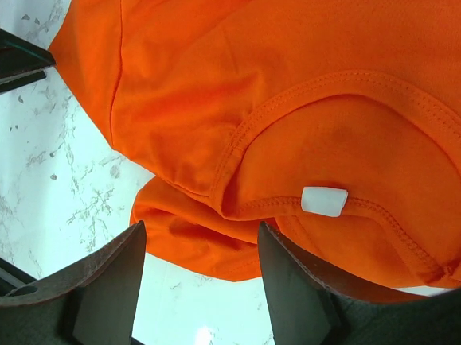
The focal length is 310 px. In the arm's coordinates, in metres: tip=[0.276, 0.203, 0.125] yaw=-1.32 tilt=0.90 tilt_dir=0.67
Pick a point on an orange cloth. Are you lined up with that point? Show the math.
Orange cloth: pixel (249, 100)
Where the gripper would land if it went straight down: (246, 212)
Gap right in the image ≈ -0.002 m
Gap up in the image ≈ 0.076 m
Image right, in the arm's axes = (cos(yaw), sin(yaw)) = (cos(-1.32), sin(-1.32)) = (0.248, -0.969)
Image up, in the arm's axes = (-sin(yaw), cos(yaw)) = (0.969, 0.248)
Move = gap right × image right + gap up × image up = -0.002 × (0.248, -0.969) + 0.076 × (0.969, 0.248) = (0.073, 0.021) m
Target = tip + move = (0.276, 0.203) + (0.073, 0.021) = (0.349, 0.224) m
Length of the move = √(0.073² + 0.021²) = 0.076 m
Lined up (within 0.02 m)? 0.076 ≥ 0.02, so no
